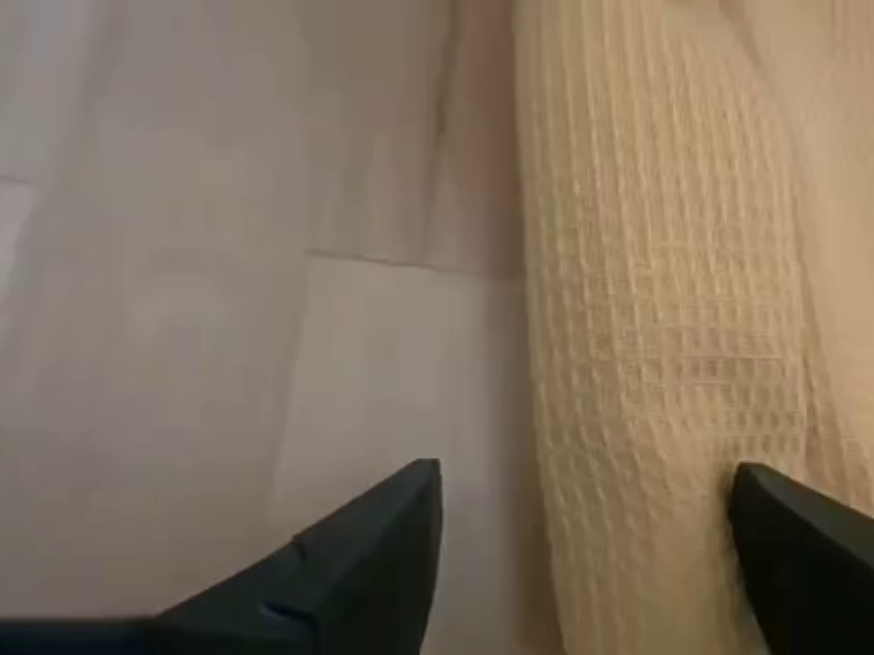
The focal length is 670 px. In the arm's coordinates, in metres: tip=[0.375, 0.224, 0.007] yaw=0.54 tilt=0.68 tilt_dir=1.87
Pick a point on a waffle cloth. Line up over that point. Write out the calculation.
Waffle cloth: at (852, 187)
Spot straight below the gripper: (593, 484)
Error right in the picture: about 0.064 m
Error up in the picture: about 0.069 m
Picture right, in the arm's axes = (cos(yaw), sin(yaw)) = (cos(0.54), sin(0.54)) = (0.858, 0.514)
Picture up, in the arm's axes = (-sin(yaw), cos(yaw)) = (-0.514, 0.858)
Move = error right * picture right + error up * picture up = 0.064 * (0.858, 0.514) + 0.069 * (-0.514, 0.858) = (0.019, 0.092) m
New position = tip + move = (0.375, 0.224) + (0.019, 0.092) = (0.394, 0.316) m
Length of the move = sqrt(0.019^2 + 0.092^2) = 0.094 m
Lined up to begin with (within 0.02 m)? 0.094 >= 0.02, so no
